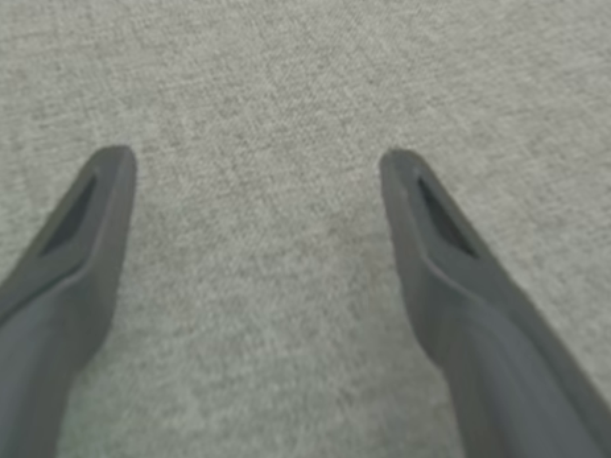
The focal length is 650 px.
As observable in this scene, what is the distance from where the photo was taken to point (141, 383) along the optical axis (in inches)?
3.75

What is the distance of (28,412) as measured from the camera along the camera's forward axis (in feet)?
0.224

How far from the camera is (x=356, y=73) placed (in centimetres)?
13.5

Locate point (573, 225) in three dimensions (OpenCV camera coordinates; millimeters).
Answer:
(48, -1, 118)

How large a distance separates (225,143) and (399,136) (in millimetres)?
34

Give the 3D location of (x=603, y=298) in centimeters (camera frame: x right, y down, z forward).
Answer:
(4.9, 1.1, 11.0)

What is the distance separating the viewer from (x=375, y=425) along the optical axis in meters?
0.096

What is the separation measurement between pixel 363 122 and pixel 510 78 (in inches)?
1.45

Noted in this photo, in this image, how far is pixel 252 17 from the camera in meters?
0.144

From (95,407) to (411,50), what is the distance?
97mm

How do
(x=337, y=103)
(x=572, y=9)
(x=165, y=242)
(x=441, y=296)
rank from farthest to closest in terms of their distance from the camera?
(x=572, y=9) > (x=337, y=103) > (x=165, y=242) > (x=441, y=296)

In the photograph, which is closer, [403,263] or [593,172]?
[403,263]

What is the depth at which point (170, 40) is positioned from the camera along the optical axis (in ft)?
0.450

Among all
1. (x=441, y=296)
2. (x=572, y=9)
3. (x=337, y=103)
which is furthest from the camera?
(x=572, y=9)

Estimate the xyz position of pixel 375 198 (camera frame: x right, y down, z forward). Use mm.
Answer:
(12, -6, 117)

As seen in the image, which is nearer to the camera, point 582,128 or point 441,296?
point 441,296

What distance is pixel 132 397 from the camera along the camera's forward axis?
0.094 meters

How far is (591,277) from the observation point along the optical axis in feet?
0.368

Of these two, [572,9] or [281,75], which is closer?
[281,75]

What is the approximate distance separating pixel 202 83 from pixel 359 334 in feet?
0.200

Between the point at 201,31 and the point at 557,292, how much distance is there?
9.0cm

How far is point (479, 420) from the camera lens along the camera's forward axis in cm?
7.3
